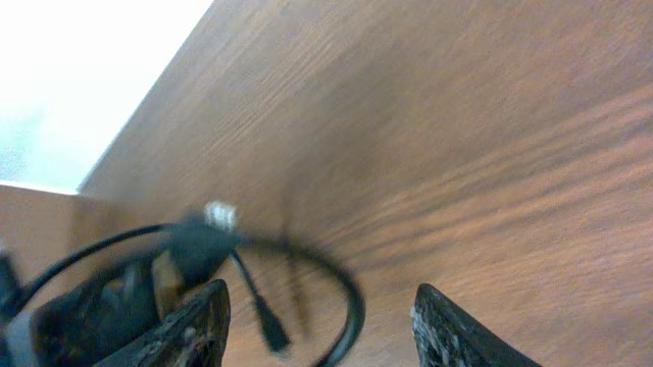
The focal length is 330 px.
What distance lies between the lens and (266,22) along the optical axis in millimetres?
355

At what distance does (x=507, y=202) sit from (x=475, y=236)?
0.073 ft

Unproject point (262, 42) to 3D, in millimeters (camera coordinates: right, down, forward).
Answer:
(-65, -149, 351)

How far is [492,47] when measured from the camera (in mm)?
180

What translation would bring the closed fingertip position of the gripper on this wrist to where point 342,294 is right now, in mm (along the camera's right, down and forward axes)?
(12, 38, 120)

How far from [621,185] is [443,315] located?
0.115m

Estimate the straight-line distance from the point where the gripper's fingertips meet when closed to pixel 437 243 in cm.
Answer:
10.4

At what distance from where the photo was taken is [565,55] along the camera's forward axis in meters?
0.155

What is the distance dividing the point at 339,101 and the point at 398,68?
0.052 metres

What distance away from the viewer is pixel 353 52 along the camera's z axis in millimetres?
254

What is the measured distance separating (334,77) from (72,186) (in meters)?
0.809

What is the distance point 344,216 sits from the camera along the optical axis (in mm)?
227

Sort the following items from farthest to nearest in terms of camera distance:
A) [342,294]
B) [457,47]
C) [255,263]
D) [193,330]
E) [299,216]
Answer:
[255,263] → [299,216] → [342,294] → [457,47] → [193,330]

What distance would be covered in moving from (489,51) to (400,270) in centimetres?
13.2

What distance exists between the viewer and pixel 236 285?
0.294 m

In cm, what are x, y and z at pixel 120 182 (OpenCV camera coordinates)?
(-36.6, 0.2, 59.5)

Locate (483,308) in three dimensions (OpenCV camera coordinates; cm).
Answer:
(7.6, 6.0, 15.7)

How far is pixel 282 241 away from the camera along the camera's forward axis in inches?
10.42

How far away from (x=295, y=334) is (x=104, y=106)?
0.570 m

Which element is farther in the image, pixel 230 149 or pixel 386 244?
pixel 230 149

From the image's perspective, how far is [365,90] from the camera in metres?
0.237

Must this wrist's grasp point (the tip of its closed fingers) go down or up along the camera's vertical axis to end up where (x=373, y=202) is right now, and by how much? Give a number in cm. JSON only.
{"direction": "up", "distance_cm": 2.2}

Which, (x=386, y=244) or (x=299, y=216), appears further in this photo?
(x=299, y=216)

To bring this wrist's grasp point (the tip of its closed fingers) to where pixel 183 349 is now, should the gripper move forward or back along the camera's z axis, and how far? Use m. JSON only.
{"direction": "back", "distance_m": 0.029}

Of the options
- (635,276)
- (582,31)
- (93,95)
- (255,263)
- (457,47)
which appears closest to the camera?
(635,276)

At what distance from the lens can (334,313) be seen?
216mm
